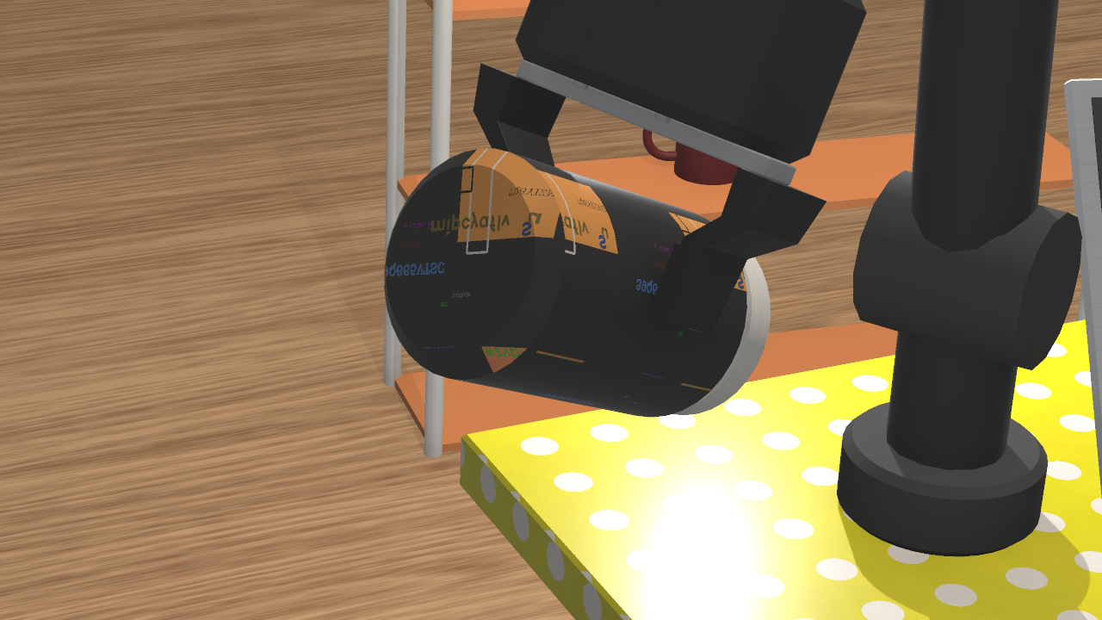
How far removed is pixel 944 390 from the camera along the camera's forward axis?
1.003 meters

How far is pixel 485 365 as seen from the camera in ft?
2.170

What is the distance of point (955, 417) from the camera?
1.007 m

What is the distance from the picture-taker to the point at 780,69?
67.0 cm

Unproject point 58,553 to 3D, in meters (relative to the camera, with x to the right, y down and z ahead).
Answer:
(-0.458, 0.226, 2.153)

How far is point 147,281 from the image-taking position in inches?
106.43

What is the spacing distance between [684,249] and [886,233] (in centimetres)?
32.7

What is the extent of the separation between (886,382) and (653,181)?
4.114 ft

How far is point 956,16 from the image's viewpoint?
36.41 inches

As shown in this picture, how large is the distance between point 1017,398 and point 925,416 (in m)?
0.165

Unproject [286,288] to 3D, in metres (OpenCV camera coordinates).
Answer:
(-0.309, -0.026, 2.702)

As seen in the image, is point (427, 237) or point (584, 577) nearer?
point (427, 237)

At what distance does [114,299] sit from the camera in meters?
2.655

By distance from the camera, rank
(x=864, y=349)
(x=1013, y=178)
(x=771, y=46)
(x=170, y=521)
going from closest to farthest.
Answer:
(x=771, y=46) < (x=1013, y=178) < (x=170, y=521) < (x=864, y=349)

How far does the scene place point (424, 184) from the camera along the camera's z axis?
0.681 meters

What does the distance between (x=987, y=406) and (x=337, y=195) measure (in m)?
2.016

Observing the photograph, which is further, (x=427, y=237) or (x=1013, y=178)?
(x=1013, y=178)

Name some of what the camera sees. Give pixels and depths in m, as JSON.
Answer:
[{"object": "jar", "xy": [559, 290], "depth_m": 0.652}]
